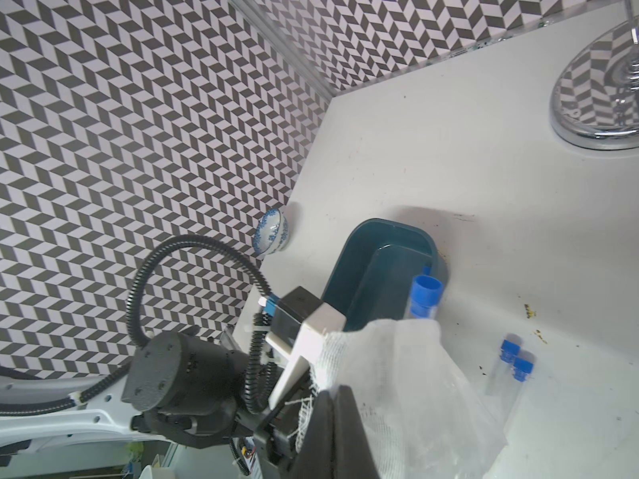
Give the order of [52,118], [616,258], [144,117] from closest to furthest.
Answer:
[616,258]
[52,118]
[144,117]

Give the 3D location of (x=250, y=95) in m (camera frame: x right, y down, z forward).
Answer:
(-0.178, -0.345, 0.698)

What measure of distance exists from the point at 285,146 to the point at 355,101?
21.9 cm

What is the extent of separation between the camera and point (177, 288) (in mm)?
678

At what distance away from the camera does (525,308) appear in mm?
295

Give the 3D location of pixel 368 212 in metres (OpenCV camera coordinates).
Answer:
(0.093, -0.046, 0.514)

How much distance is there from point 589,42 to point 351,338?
0.489 metres

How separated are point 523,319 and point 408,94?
45.4cm

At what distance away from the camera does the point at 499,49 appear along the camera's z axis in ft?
1.486

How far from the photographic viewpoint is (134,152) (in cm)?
57.6

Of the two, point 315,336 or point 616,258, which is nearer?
point 315,336

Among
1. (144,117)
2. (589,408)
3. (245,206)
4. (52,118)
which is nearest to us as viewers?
(589,408)

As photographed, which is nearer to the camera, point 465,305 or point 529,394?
point 529,394

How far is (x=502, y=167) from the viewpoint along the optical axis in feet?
1.219

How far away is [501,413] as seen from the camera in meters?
0.275

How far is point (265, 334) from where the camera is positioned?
0.212 meters

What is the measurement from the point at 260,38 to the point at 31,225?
0.625 m

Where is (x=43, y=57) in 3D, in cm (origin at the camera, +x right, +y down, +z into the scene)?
(-48.6, -29.7, 47.2)

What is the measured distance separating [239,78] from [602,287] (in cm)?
75.2

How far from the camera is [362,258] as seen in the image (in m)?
0.455

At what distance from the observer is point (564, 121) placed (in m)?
0.321

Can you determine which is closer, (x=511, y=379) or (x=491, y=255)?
(x=511, y=379)

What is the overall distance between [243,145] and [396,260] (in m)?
0.503
